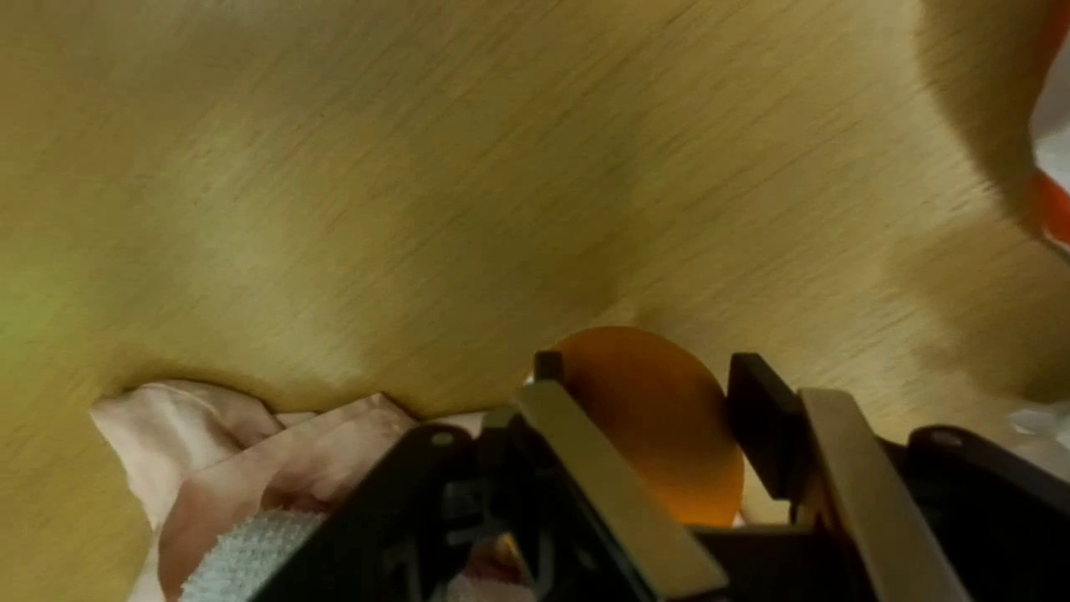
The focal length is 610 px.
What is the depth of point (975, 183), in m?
0.204
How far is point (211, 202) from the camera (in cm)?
24.4
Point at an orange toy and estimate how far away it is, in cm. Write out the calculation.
Location: (644, 387)
Opposite edges: (595, 329), (740, 503)
Size in pixels = sqrt((740 - 595)^2 + (503 - 329)^2) = 226 px
Actual size ≈ 5.9 cm
Distance from the camera = focal length * actual size / size in pixels = 610 * 5.9 / 226 = 15.9 cm
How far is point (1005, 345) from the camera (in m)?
0.227
